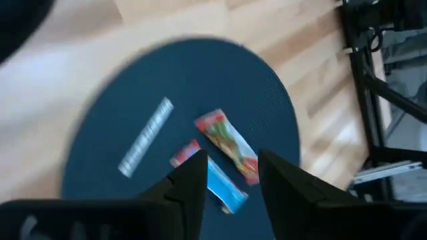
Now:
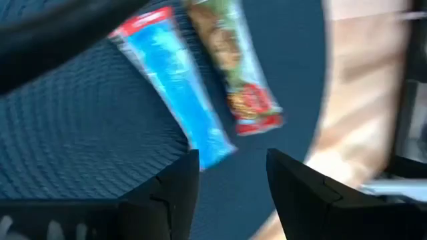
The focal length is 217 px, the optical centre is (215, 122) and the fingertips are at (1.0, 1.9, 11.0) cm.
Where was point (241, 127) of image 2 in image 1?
[249, 182]
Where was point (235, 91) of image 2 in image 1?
[240, 166]
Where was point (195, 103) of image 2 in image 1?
[220, 180]
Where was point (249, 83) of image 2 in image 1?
[246, 158]
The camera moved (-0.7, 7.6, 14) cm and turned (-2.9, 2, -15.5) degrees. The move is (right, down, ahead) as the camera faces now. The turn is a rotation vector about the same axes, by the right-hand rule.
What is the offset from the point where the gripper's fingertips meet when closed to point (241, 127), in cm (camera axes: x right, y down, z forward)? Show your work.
Match in image 1: (249, 182)
Lens distortion: small
With the camera's turn undone = (249, 182) rotated by (2.9, -2, 15.5) degrees = (225, 176)
Disparity in y = 176 - 127 = 49 px
Pixels from centre = 176 - 122 = 54 px
Depth = (focal length * move down - pixels from centre * move ahead) / disparity = (217 * 7.6 - 54 * 14) / 49 = (1649.2 - 756) / 49 = 893.2 / 49 = 18.2 cm
Right of the camera = (x - centre x) * depth / focal length = (241 - 215) * 18.2 / 217 = 2.2 cm
Down from the camera = (y - centre y) * depth / focal length = (127 - 122) * 18.2 / 217 = 0.4 cm
Offset = (right, down, depth) - fingertips = (2.2, 0.4, 18.2) - (1.0, 1.9, 11.0) = (1.2, -1.5, 7.2) cm
Would the fingertips close on that exact spot? no
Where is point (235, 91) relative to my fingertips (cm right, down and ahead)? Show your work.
Match in image 1: (240, 166)
Lens distortion: small
With the camera's turn undone = (240, 166) rotated by (2.9, -2, 15.5) degrees = (221, 159)
Disparity in y = 159 - 91 = 68 px
Pixels from centre = 159 - 122 = 37 px
Depth = (focal length * move down - pixels from centre * move ahead) / disparity = (217 * 7.6 - 37 * 14) / 68 = (1649.2 - 518) / 68 = 1131.2 / 68 = 16.6 cm
Right of the camera = (x - centre x) * depth / focal length = (235 - 215) * 16.6 / 217 = 1.5 cm
Down from the camera = (y - centre y) * depth / focal length = (91 - 122) * 16.6 / 217 = -2.4 cm
Offset = (right, down, depth) - fingertips = (1.5, -2.4, 16.6) - (1.0, 1.9, 11.0) = (0.5, -4.3, 5.6) cm
Would the fingertips close on that exact spot? no
